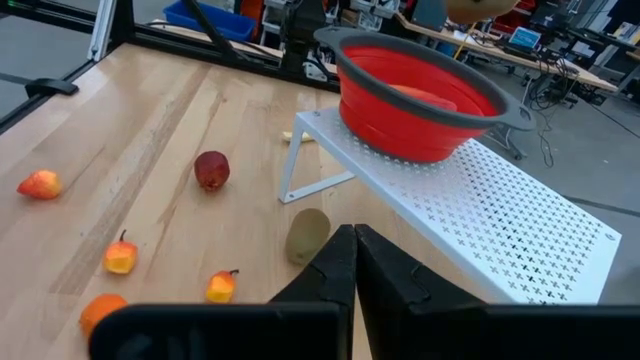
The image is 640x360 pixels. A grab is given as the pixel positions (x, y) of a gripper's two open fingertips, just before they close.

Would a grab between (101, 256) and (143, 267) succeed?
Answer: Yes

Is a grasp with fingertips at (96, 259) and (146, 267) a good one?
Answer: Yes

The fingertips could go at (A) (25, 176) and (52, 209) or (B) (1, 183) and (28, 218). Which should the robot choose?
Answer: A

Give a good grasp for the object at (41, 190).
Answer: [[13, 184], [68, 196]]

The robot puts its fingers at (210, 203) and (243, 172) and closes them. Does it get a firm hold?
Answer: No

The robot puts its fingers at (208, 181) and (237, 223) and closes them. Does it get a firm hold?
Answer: No

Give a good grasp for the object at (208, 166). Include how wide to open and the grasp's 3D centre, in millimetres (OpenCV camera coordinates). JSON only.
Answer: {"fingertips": [[185, 176], [236, 180]], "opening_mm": 64, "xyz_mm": [-146, -4, 428]}

